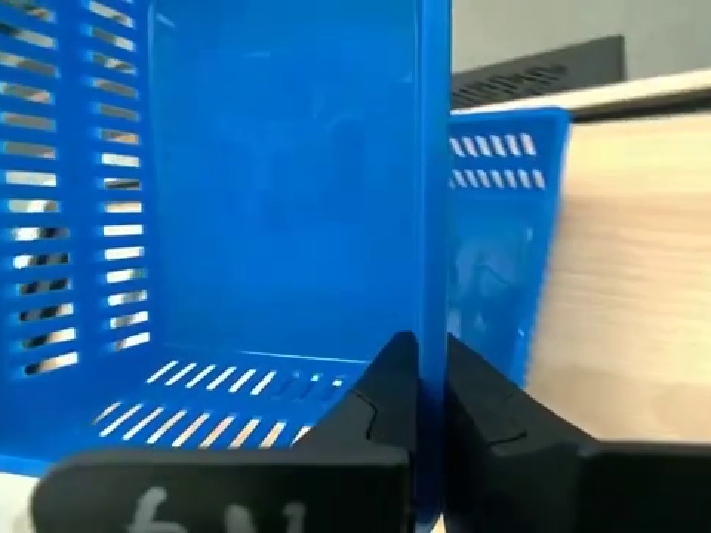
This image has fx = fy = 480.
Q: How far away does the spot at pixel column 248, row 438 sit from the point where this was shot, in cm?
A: It's 14 centimeters away.
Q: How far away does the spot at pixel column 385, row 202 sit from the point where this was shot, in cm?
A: It's 16 centimeters away.
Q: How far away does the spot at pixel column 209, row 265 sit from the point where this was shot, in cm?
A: It's 18 centimeters away.
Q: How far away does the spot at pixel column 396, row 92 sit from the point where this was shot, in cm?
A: It's 15 centimeters away.
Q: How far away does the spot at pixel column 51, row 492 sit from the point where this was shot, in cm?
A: It's 4 centimeters away.
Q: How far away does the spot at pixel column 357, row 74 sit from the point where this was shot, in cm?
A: It's 15 centimeters away.
